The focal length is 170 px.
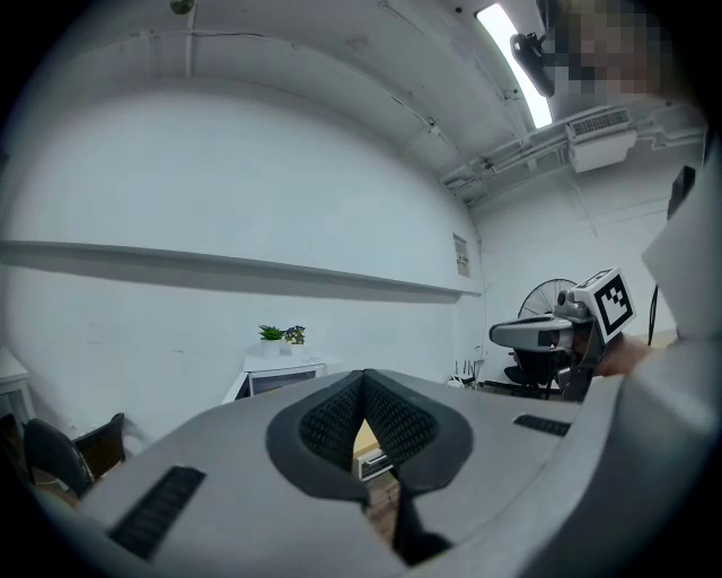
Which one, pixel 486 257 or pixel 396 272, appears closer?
pixel 396 272

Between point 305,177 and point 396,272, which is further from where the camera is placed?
point 396,272

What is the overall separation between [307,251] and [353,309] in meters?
0.54

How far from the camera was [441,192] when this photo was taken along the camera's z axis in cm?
212.0

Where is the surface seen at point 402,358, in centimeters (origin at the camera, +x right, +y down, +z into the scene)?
(35.6, 62.1, 143.2)

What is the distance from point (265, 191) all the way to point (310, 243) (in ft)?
1.37

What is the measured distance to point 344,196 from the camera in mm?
1146

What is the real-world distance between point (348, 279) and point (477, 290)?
2095 mm

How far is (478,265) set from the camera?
2439 mm

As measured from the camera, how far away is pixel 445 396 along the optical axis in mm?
70

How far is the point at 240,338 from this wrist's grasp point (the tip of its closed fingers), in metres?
1.01

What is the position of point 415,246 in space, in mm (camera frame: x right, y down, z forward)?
(498, -393, 1520)

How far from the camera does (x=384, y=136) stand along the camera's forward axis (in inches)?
62.72

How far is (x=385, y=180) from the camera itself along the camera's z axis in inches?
56.73

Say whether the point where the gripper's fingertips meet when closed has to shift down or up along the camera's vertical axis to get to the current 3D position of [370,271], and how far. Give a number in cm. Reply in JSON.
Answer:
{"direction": "up", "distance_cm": 17.4}

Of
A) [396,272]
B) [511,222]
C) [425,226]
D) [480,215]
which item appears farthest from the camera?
[480,215]

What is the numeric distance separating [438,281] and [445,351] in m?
0.85

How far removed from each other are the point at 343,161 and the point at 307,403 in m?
1.57

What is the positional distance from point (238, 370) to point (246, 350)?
4.98 inches

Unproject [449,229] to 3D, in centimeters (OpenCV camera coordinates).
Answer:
(113.3, -76.7, 200.3)

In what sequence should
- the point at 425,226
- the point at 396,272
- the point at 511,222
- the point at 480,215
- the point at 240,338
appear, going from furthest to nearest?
the point at 480,215 > the point at 511,222 > the point at 425,226 > the point at 396,272 > the point at 240,338

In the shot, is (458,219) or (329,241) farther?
(458,219)

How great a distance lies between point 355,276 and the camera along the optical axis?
1179mm

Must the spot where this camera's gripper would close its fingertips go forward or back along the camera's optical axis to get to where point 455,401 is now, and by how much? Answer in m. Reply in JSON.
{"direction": "back", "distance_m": 0.045}

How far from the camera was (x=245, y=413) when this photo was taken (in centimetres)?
5.4

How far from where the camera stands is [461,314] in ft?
6.93

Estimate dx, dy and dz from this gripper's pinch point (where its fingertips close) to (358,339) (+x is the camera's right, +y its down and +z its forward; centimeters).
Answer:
(-3.7, 32.1, 111.8)
